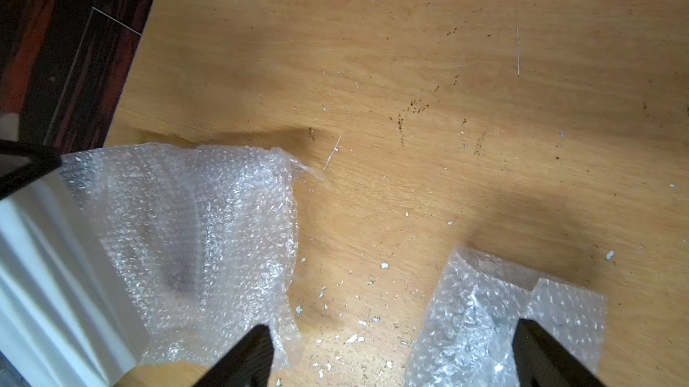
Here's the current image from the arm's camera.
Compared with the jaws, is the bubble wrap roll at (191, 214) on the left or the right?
left
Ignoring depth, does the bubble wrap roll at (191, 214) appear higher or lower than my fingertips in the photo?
higher
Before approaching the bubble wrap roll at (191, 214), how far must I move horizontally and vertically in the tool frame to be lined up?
left 25.9 cm, down 11.7 cm
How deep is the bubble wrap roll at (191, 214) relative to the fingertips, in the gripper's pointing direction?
24.8 cm
